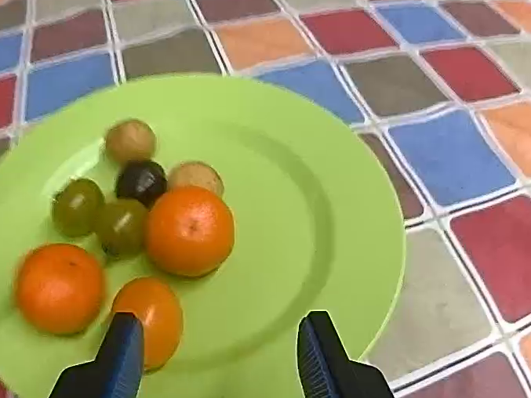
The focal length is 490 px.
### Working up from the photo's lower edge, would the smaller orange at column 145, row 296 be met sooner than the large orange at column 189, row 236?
yes

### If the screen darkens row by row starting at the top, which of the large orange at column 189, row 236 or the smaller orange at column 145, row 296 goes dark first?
the large orange

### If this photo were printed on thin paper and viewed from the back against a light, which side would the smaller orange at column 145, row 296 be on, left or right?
right

